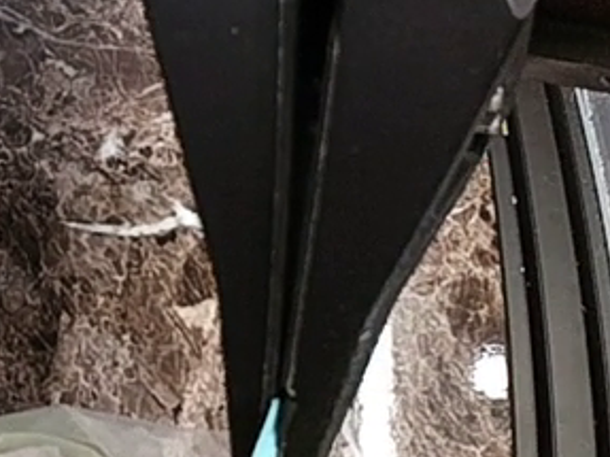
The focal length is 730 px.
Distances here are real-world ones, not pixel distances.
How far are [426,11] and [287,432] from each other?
0.058 m

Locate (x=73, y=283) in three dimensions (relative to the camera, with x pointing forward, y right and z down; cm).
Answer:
(26.0, -8.5, 2.1)

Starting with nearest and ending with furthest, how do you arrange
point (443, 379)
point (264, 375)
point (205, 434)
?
point (264, 375), point (205, 434), point (443, 379)

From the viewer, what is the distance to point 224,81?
3.27 inches

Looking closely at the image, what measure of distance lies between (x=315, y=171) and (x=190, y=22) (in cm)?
2.3

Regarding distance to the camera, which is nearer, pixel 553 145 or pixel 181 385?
pixel 181 385

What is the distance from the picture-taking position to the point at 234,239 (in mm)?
89

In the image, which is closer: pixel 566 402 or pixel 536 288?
pixel 566 402

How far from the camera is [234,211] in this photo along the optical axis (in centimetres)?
8.8

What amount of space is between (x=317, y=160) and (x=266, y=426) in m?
0.036

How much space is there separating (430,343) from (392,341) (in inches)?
0.63

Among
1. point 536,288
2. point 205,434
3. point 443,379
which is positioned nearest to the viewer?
point 205,434

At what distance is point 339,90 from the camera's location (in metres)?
0.080

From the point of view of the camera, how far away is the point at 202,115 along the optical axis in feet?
0.279

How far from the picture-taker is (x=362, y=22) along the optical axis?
7.6 centimetres

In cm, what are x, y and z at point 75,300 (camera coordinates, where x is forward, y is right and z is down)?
(25.8, -8.4, 2.7)

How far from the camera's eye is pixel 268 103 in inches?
3.26

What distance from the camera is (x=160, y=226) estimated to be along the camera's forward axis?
10.98 inches

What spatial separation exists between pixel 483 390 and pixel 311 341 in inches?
8.08

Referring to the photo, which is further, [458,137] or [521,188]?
[521,188]

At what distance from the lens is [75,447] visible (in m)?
0.234

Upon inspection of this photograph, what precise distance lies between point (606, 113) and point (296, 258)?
31.8 centimetres

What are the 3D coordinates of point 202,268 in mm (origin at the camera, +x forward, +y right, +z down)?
(275, -39, 15)
